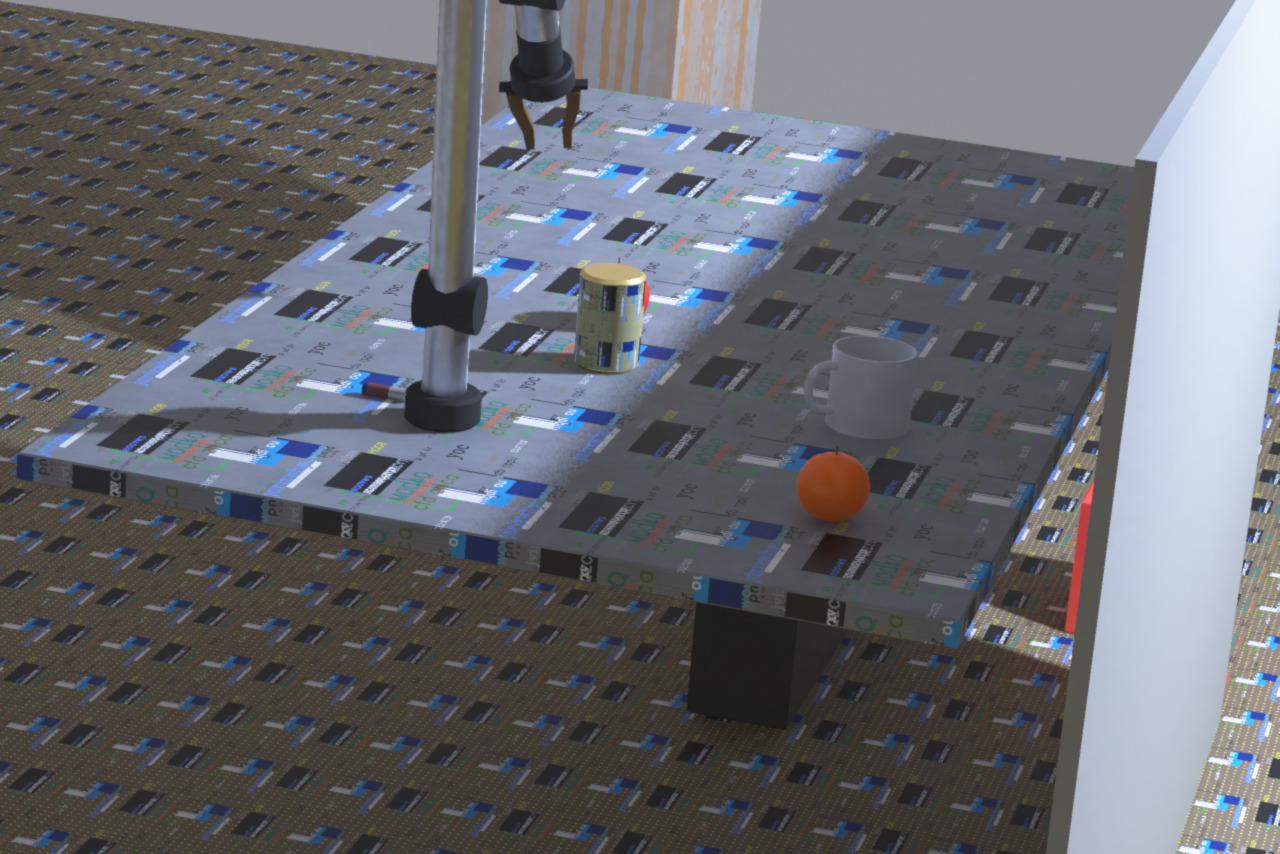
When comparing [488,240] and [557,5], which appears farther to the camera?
[488,240]

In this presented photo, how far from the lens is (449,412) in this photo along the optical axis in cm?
377.9

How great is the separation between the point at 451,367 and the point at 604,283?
0.27 m

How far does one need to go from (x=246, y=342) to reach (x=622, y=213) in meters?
0.77

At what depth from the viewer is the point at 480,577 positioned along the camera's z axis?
219.99 inches

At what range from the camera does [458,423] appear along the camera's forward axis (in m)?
3.79

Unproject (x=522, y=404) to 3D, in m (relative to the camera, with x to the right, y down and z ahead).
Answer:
(-0.128, -0.024, 3.895)

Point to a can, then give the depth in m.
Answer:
(609,318), 3.990 m

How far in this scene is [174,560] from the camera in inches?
218.67

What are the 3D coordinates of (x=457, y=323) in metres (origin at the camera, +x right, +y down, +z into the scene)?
(-0.191, -0.108, 3.756)

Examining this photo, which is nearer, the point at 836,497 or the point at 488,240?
the point at 836,497

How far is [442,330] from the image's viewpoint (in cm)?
376.6

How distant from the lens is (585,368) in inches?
158.26

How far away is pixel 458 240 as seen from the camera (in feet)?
12.23

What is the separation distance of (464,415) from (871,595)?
55.9 cm

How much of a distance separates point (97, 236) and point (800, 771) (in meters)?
2.65

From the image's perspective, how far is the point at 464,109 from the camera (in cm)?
367.1

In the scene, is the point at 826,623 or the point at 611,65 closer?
the point at 826,623
